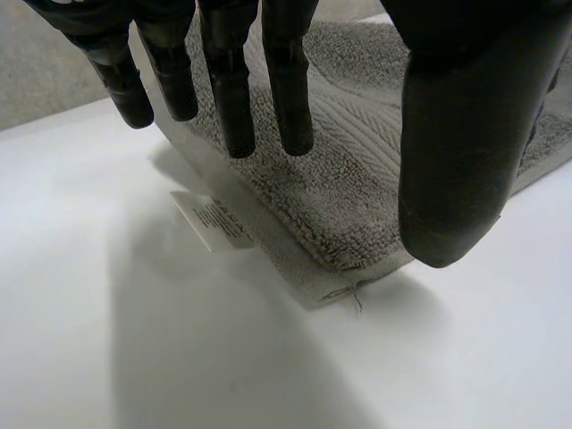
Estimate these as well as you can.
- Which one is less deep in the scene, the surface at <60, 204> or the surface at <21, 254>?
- the surface at <21, 254>
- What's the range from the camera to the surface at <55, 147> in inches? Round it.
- roughly 13 inches
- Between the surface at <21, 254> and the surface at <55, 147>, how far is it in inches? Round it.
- roughly 8 inches
